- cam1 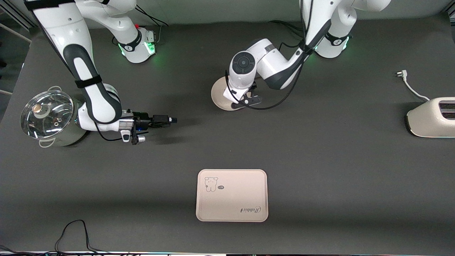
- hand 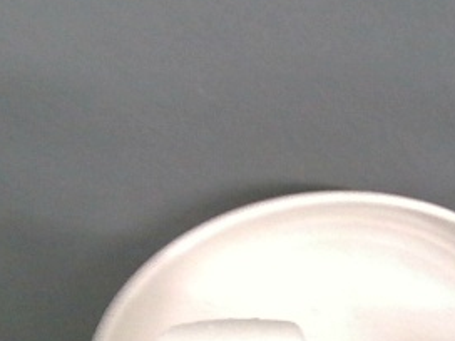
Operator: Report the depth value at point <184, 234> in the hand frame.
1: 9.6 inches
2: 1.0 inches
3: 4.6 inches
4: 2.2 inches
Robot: 1
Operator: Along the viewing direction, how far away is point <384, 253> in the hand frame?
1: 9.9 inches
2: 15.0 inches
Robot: 1
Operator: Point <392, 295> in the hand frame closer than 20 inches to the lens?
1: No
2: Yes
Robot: 2
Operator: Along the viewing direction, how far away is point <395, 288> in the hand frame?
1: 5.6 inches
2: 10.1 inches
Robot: 2
